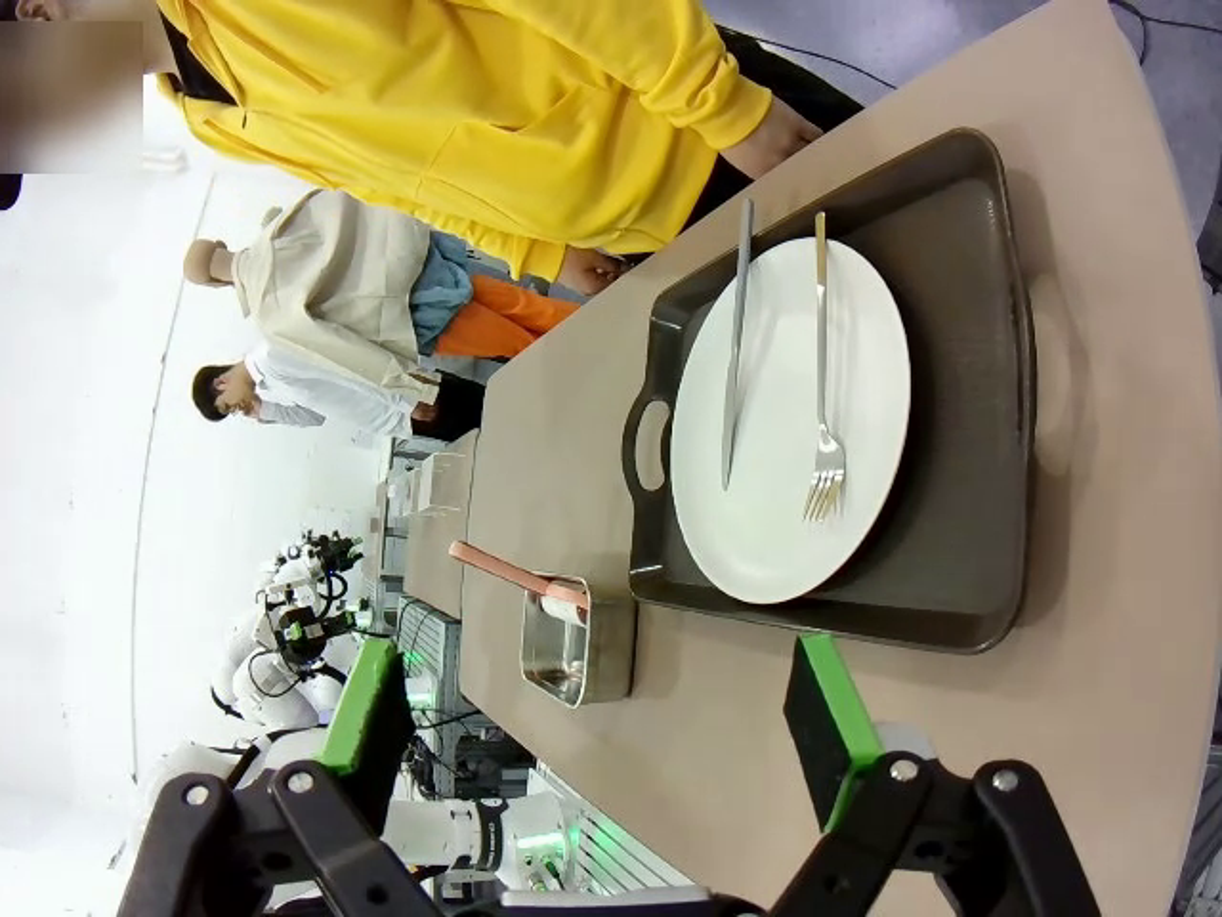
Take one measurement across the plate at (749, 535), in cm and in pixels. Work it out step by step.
Physical size ≈ 23.1 cm
Opposite edges: (760, 602), (815, 274)
Size in pixels = √((815 - 760)² + (602 - 274)²) = 333 px
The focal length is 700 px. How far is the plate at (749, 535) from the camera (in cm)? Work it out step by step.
Depth = focal length · physical size / size in pixels = 700 · 23.1 / 333 = 48.6 cm
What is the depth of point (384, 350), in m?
1.927
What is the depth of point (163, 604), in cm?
392.9
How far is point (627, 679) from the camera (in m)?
0.644
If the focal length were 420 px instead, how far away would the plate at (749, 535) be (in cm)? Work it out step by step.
Depth = focal length · physical size / size in pixels = 420 · 23.1 / 333 = 29.1 cm
